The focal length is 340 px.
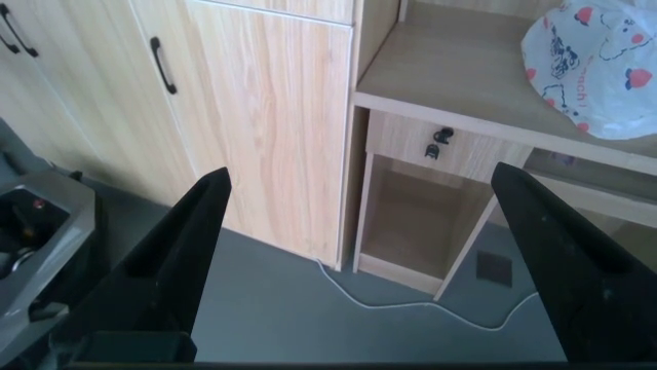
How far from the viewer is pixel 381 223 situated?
1.008m

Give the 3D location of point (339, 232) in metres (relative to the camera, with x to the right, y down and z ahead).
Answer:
(0.031, 0.100, 0.856)

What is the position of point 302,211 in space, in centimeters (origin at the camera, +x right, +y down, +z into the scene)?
(-6.2, 4.5, 84.0)

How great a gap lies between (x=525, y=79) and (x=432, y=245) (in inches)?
20.46

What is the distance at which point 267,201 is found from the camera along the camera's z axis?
86.1 centimetres

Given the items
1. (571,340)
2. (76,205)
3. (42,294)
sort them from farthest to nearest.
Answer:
(76,205)
(42,294)
(571,340)

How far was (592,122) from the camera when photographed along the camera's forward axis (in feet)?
1.558

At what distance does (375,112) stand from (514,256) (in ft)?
2.552

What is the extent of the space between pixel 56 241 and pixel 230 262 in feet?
1.439

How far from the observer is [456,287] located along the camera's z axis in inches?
39.50

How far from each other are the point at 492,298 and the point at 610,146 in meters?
0.634

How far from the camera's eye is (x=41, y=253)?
818 mm

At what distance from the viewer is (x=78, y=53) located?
2.370 ft

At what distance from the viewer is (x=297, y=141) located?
2.237 ft

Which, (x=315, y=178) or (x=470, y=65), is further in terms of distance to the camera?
(x=315, y=178)

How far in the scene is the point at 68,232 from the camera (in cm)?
84.3

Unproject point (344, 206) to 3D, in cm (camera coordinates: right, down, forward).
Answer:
(4.1, 3.0, 78.2)

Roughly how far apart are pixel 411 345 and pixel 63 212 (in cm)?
99.8

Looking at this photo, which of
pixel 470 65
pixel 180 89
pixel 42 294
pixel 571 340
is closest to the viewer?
pixel 571 340

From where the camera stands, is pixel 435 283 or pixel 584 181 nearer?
pixel 584 181

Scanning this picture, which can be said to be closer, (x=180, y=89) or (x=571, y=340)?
(x=571, y=340)

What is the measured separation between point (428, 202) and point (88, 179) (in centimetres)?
116.7

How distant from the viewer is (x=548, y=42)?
537 mm
